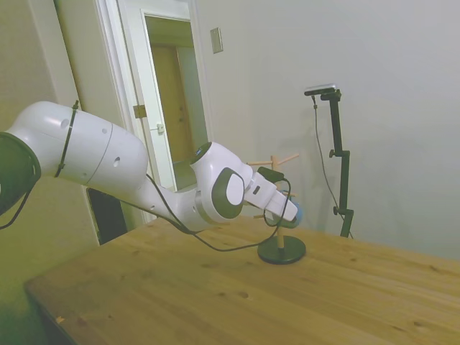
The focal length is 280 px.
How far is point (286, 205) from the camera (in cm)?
64.0
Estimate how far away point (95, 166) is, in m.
0.440
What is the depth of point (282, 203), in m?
0.636
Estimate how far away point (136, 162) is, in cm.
47.0
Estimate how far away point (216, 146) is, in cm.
61.6
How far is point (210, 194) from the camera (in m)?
0.566
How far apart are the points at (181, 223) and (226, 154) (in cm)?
18.7
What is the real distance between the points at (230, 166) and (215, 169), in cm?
3.8
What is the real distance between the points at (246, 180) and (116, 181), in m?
0.290
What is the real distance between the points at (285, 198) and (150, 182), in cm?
29.9
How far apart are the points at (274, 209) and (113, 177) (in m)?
0.348
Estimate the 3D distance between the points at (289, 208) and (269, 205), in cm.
4.6
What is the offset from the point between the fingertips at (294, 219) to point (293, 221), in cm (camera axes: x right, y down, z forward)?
-0.4, 0.4, -1.0
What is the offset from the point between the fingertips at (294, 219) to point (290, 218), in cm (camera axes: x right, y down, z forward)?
-4.0, -2.7, -14.1
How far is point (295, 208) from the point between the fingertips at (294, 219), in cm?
15.0
